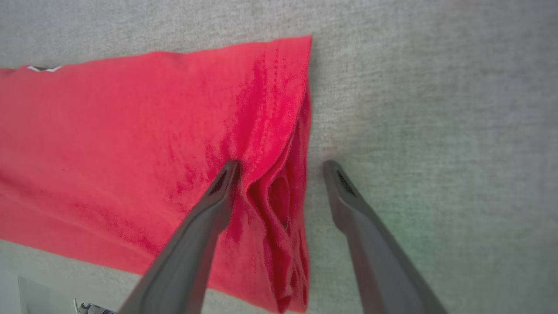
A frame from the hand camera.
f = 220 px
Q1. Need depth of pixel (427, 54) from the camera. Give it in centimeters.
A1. 8.1 centimeters from the camera.

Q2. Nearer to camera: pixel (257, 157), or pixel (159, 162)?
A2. Going with pixel (257, 157).

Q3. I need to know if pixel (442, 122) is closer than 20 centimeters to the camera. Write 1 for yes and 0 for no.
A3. 1

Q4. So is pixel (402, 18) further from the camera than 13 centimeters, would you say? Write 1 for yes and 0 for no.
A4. 0

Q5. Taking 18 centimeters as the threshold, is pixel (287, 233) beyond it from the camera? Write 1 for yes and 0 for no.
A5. 0

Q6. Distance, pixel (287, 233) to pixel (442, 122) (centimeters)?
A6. Just about 7.9 centimeters.

